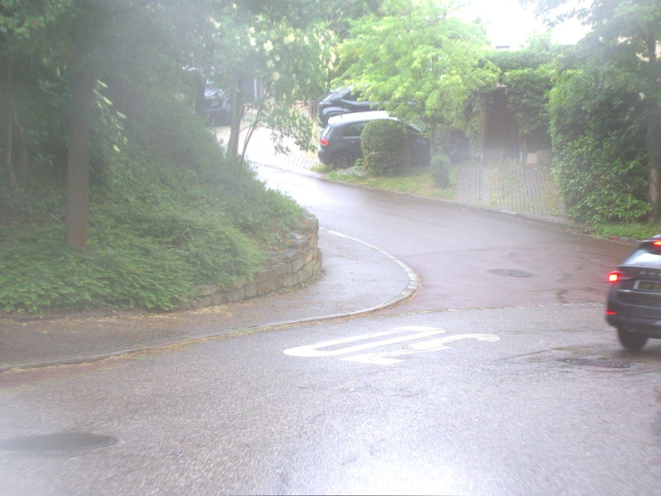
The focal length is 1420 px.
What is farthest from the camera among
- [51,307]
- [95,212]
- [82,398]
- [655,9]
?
[655,9]

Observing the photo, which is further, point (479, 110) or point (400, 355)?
point (479, 110)

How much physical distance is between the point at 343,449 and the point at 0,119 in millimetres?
12775

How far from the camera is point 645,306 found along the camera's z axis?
631 inches

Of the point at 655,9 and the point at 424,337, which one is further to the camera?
the point at 655,9

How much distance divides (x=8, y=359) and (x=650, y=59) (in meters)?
23.9

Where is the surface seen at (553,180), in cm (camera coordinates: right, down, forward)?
(587, -175, 3714)

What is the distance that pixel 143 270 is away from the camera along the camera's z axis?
17848mm

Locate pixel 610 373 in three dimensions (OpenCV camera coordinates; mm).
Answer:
(2952, 1307, 14910)

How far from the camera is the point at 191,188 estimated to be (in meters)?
22.4

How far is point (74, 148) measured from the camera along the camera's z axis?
20.3 metres

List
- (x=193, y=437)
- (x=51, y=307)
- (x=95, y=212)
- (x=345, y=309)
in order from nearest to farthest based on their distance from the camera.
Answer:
(x=193, y=437) < (x=51, y=307) < (x=95, y=212) < (x=345, y=309)

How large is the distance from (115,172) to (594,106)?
14.7m

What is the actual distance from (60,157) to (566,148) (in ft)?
51.4

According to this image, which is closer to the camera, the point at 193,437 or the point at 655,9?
the point at 193,437

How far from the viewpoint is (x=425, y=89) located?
36018mm

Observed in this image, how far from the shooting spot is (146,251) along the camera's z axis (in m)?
18.7

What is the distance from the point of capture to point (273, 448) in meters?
9.34

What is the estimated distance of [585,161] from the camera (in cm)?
3234

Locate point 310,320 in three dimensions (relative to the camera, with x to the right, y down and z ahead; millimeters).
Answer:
(-258, 915, 18081)

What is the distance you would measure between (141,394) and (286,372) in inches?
91.1

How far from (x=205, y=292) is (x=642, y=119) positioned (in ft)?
53.9

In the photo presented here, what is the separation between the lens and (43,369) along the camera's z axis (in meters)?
13.2
